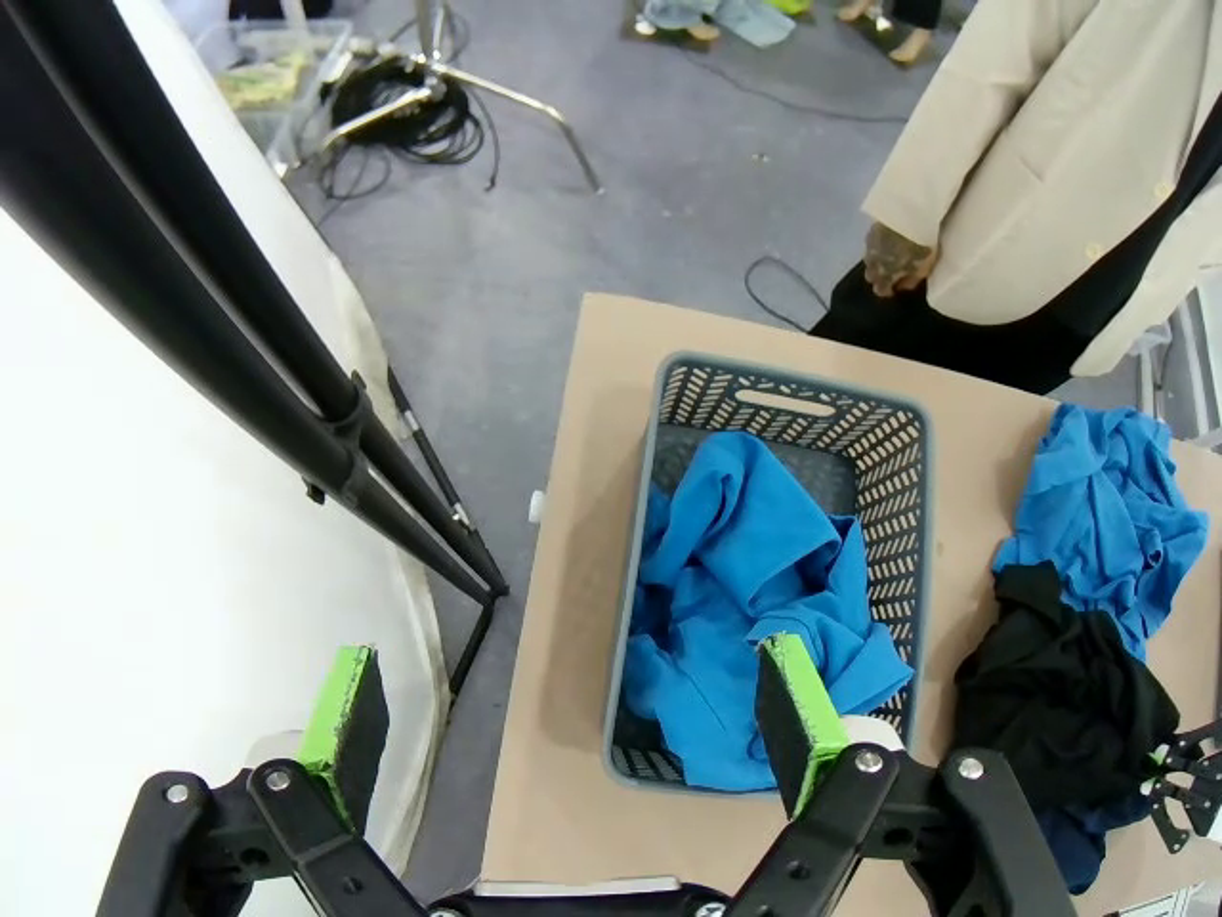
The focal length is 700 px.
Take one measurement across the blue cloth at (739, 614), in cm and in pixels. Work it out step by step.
Real size: about 21.3 cm
Edges: (626, 704), (857, 521)
Size in pixels = sqrt((857 - 626)^2 + (704 - 521)^2) = 295 px
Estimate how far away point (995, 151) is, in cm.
58.8
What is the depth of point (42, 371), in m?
0.342
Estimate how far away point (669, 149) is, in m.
1.740
